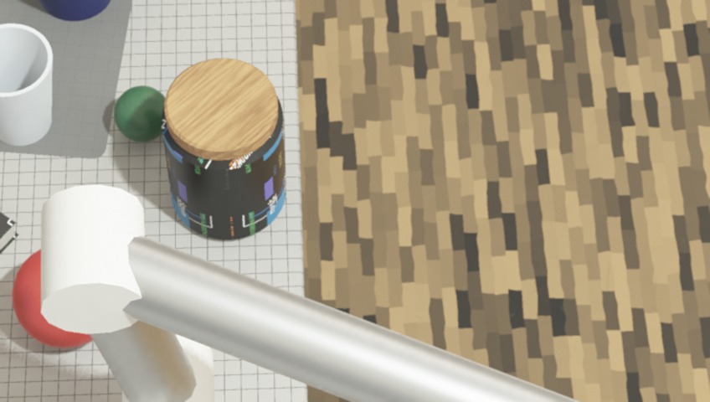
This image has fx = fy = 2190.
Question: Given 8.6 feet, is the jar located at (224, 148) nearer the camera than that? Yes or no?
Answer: yes

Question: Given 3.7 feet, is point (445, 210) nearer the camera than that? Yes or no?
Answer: no

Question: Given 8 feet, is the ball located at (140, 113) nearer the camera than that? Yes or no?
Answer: yes

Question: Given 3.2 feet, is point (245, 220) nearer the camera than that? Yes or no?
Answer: no

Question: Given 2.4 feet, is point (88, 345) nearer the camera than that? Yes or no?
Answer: no

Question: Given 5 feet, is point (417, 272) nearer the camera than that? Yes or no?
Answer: no

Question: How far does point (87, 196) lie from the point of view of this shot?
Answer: approx. 4.2 feet

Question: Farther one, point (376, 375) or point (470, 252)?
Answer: point (470, 252)

